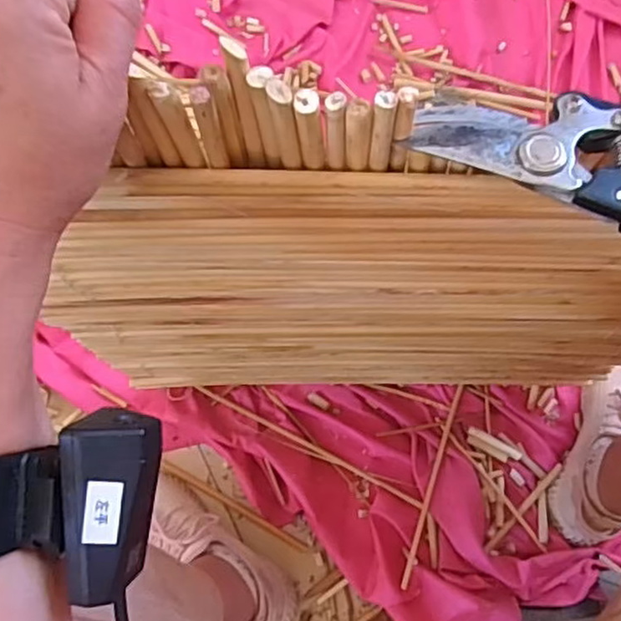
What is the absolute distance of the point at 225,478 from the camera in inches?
29.20

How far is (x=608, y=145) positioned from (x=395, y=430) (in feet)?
1.613

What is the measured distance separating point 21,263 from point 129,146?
3.54 inches

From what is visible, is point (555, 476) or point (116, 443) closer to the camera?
point (116, 443)

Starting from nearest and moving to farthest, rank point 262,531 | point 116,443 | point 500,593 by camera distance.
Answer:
point 116,443 → point 500,593 → point 262,531

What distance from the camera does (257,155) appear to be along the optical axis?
1.036 feet

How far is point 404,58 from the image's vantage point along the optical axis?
33.87 inches

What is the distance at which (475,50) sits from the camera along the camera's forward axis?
840mm

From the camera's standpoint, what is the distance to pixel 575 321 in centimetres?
49.2

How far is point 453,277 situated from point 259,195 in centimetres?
15.6

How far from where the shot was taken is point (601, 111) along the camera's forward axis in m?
0.279

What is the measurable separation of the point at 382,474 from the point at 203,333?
11.55 inches

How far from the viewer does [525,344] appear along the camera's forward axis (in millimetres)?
558

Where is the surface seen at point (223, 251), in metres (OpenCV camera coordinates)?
(-0.048, -0.033, 0.379)

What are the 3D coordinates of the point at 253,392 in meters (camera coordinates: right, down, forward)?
(-0.062, 0.092, 0.747)

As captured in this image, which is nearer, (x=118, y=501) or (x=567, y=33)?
(x=118, y=501)

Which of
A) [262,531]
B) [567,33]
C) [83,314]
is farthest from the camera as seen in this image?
[567,33]

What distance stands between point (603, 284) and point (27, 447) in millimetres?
354

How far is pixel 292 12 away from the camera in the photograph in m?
0.870

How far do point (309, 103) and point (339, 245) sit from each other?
4.65 inches

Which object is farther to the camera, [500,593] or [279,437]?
[279,437]

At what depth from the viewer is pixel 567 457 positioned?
69.3 cm

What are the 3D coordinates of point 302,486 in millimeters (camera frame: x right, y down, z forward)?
(-7, 188, 702)
